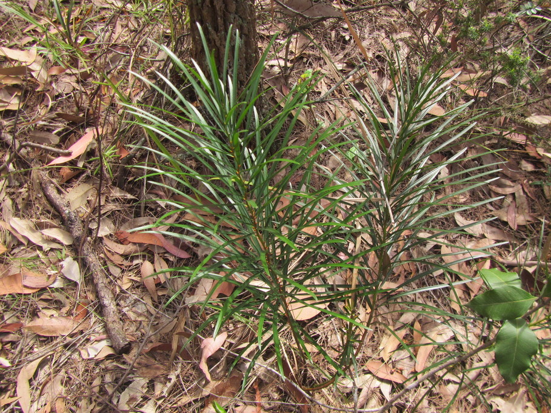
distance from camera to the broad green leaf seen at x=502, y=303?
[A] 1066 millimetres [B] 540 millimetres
[B] 540 millimetres
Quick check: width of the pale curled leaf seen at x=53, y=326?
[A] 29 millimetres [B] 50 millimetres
[A] 29 millimetres
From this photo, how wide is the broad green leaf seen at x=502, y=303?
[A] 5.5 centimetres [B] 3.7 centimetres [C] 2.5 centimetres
[B] 3.7 centimetres
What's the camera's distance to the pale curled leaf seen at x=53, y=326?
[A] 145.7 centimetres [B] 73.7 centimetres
[B] 73.7 centimetres
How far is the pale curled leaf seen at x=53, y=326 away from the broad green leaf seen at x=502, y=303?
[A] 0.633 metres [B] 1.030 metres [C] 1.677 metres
[A] 0.633 metres
